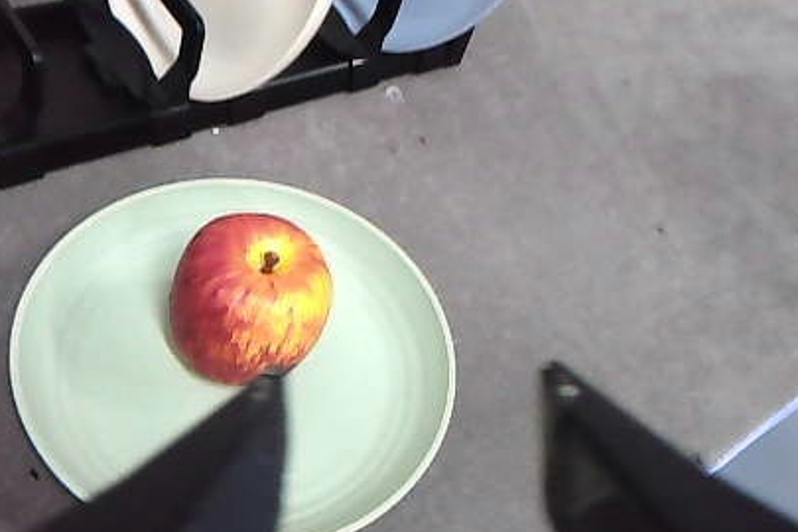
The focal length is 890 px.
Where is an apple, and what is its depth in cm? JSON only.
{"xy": [253, 290], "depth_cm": 38.2}
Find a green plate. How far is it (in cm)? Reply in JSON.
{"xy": [105, 389], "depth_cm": 39.9}
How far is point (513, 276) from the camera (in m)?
0.514
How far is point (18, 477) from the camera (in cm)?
36.9
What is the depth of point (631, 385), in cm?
48.6
